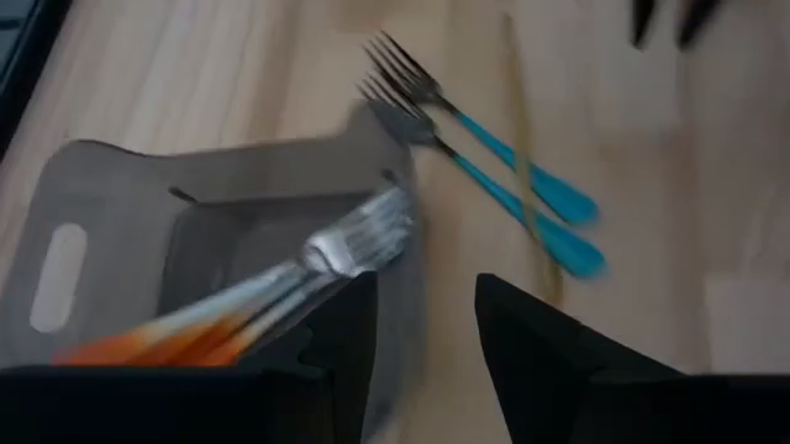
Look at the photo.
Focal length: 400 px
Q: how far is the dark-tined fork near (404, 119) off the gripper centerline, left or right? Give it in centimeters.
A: Left by 0.6 centimeters
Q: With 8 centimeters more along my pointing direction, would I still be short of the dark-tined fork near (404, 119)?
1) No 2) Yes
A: 2
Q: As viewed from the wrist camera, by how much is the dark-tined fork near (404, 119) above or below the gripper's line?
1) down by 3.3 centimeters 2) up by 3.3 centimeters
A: 2
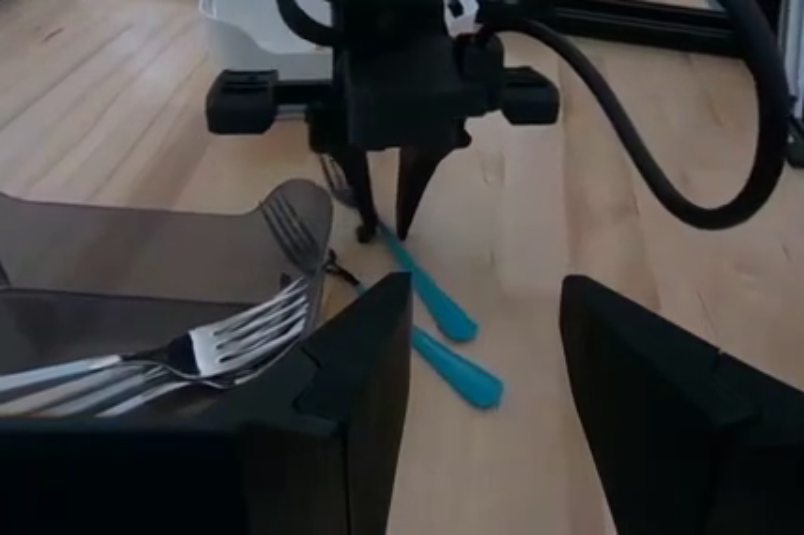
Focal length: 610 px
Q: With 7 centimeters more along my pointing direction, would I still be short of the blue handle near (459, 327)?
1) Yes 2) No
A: 1
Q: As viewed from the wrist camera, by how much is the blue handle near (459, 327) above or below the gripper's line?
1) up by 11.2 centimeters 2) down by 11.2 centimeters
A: 2
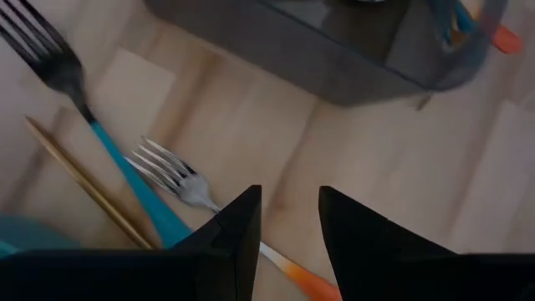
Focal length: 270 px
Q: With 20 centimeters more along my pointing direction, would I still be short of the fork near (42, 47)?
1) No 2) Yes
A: 1
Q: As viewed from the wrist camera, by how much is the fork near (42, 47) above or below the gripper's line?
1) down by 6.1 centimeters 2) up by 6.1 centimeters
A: 2
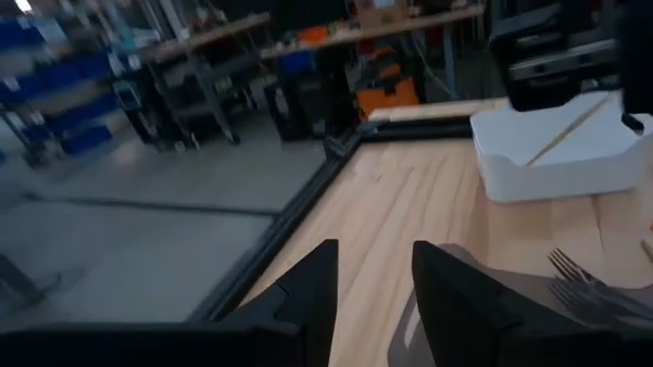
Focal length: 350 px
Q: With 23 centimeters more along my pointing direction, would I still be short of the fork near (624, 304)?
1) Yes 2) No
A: 2
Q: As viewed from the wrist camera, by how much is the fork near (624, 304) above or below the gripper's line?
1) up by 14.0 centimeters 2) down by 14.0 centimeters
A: 2
